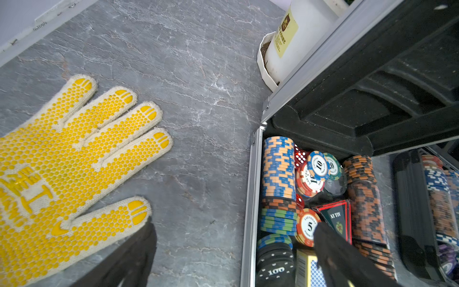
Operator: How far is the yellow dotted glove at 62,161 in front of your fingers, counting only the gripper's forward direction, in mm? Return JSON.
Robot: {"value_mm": 69}
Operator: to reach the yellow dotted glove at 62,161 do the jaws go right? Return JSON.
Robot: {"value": false}
